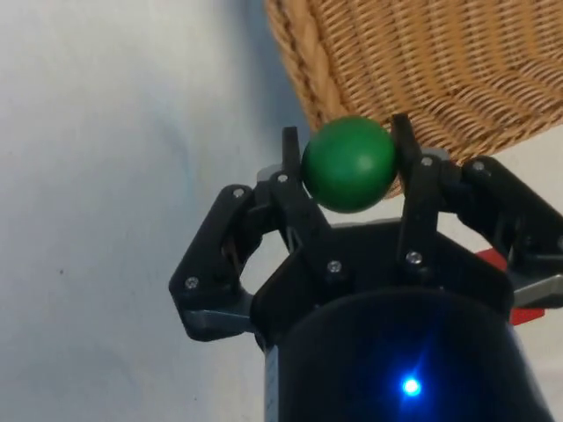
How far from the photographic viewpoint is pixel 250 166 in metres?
0.403

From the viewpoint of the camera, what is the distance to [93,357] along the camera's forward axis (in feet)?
1.519

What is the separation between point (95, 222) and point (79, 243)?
2.2 cm

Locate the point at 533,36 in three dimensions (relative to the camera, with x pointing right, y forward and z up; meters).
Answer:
(0.177, 0.381, 0.130)

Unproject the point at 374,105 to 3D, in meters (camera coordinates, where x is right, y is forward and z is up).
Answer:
(0.065, 0.383, 0.082)

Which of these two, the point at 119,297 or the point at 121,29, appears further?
the point at 119,297

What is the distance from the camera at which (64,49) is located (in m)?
0.347

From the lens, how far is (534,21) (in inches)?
14.86

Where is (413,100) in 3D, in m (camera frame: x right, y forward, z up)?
(0.093, 0.386, 0.086)

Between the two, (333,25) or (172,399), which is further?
(172,399)

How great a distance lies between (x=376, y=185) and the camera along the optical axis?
0.195 meters

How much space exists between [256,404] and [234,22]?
13.73 inches

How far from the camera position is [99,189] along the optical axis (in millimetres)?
394

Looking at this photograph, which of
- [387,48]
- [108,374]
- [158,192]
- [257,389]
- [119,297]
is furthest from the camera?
[257,389]

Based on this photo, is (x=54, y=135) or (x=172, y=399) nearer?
(x=54, y=135)

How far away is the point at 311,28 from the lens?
34.0cm

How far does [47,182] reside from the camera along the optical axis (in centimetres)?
38.6

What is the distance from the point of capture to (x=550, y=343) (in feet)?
1.761

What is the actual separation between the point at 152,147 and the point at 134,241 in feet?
0.260

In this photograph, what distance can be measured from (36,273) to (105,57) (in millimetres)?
178

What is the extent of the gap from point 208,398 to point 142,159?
24.3 centimetres

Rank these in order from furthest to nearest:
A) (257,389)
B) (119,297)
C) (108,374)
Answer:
1. (257,389)
2. (108,374)
3. (119,297)

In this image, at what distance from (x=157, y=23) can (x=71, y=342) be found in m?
0.270
